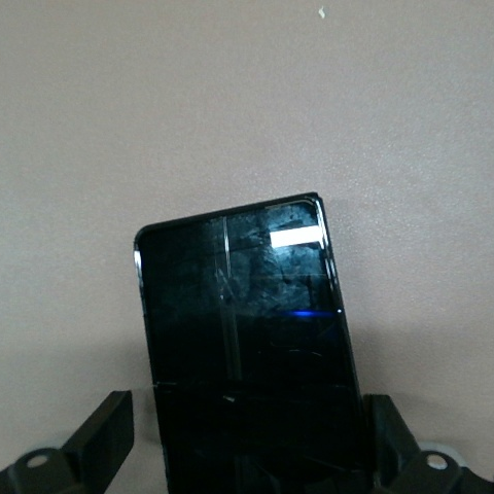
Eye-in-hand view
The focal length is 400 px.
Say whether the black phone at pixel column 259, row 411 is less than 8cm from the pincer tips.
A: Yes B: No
A
